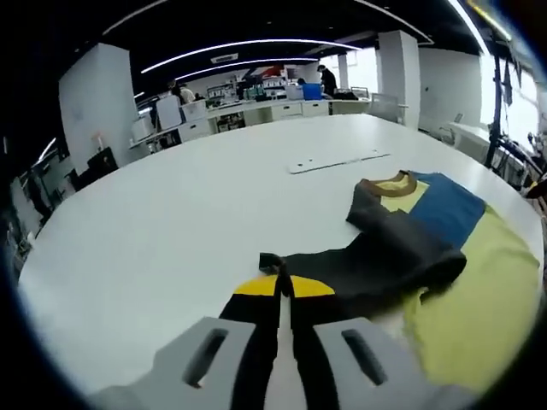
### Has the grey sleeve @ (x=385, y=256) got more than 25 cm of space between it and the camera? Answer yes or no.
No.

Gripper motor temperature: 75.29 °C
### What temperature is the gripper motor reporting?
The gripper motor is reporting 75.29 °C.

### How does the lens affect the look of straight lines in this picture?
They look curved, like a fisheye view

### For this image, is the camera closer to the point at (x=193, y=197) or not, when compared with the point at (x=291, y=247)? Answer yes or no.
No.

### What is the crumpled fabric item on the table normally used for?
Wearing on the upper body

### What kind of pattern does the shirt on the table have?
Colour blocks

